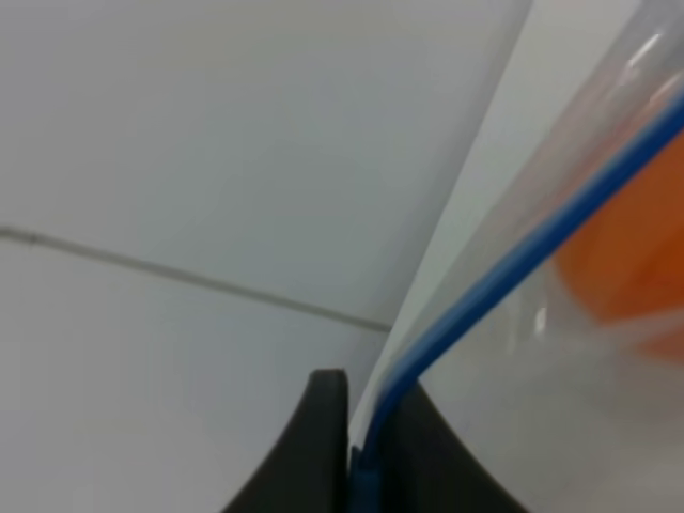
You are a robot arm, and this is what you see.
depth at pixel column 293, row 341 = 410 mm
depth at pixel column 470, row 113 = 358 mm
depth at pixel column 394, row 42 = 326 mm
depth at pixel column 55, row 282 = 345 mm
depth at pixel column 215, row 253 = 373 mm
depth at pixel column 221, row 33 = 304 mm
